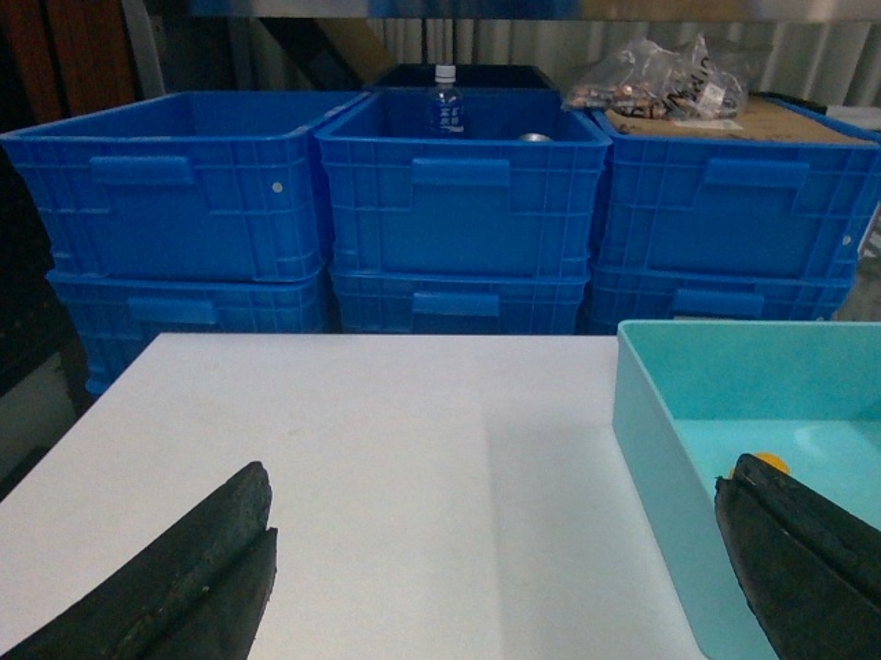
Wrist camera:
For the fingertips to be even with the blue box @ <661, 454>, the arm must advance 0.20 metres.
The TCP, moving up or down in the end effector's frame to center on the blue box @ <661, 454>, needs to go 0.18 metres down.
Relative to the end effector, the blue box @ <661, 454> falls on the right.
